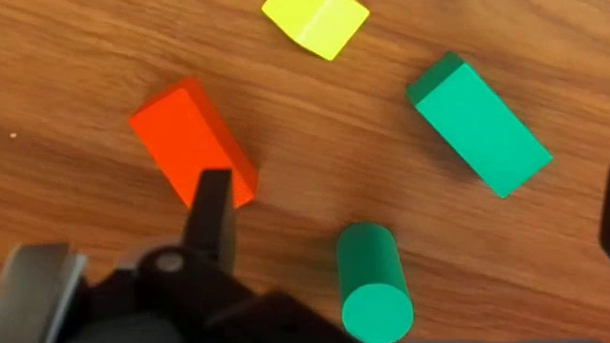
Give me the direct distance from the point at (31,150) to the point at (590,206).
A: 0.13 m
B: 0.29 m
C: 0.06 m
B: 0.29 m
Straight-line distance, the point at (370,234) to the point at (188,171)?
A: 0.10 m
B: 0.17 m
A: 0.10 m
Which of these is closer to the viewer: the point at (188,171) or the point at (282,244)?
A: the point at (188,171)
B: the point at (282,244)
A: the point at (188,171)
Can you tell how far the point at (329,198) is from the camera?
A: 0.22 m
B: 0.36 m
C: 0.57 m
B: 0.36 m
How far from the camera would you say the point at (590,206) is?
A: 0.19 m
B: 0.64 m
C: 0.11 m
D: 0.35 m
D: 0.35 m
